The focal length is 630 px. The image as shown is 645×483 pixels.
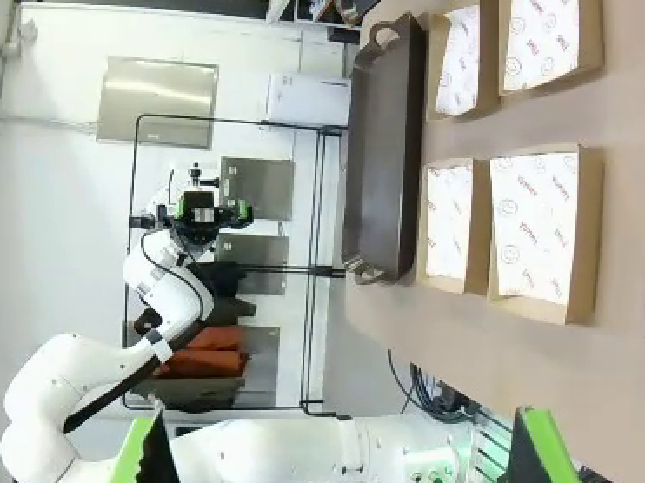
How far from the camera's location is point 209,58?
14.025ft

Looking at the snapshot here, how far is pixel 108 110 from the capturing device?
4094 millimetres

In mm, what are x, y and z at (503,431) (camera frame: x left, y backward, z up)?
(-259, -849, -272)

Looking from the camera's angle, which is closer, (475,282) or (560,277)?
(560,277)

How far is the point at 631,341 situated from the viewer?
427 millimetres

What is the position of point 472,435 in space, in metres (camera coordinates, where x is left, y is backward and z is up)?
(-0.233, -0.931, -0.301)

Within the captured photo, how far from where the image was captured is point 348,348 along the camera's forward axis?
3998 mm

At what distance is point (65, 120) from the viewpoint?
158.18 inches

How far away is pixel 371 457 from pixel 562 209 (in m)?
0.602

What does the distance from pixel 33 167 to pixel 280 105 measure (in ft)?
5.806

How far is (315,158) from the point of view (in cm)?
442.8

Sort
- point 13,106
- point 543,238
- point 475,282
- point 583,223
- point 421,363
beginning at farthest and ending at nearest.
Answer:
1. point 13,106
2. point 421,363
3. point 475,282
4. point 543,238
5. point 583,223

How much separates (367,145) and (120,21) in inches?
144.99

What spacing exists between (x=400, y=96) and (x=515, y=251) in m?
0.432

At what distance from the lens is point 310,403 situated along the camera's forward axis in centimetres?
438.6

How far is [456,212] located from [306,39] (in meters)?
4.016

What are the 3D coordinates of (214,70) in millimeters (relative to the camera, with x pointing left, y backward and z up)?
(758, -4279, 1204)

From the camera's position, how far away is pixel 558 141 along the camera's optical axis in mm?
535

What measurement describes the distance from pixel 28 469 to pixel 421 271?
2.067 feet

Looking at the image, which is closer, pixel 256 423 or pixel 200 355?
pixel 256 423

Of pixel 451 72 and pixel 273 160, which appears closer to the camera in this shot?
pixel 451 72

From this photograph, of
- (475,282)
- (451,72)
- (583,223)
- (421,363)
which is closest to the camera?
(583,223)

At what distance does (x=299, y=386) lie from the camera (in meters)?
4.373
